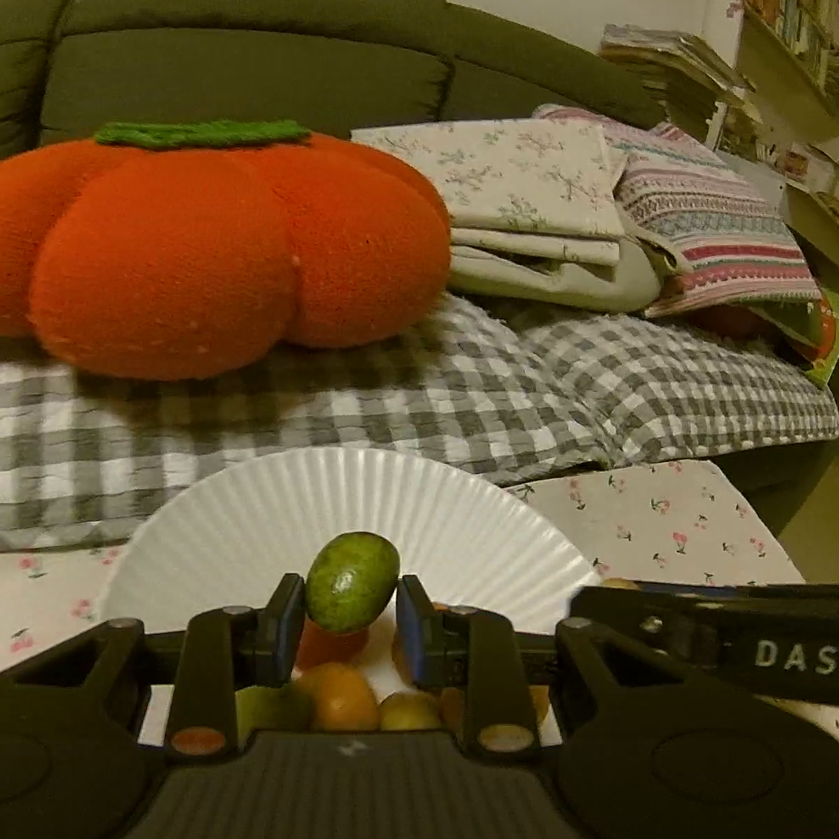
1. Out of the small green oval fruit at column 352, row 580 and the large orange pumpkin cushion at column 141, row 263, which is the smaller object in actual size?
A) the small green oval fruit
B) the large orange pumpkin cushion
A
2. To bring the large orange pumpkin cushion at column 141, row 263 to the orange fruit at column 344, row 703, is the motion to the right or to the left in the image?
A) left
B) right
B
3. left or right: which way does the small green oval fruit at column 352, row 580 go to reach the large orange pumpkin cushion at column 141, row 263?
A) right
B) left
B
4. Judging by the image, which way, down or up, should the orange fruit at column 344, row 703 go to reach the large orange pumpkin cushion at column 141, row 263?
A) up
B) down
A
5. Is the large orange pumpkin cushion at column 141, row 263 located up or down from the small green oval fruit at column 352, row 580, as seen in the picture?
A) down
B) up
B
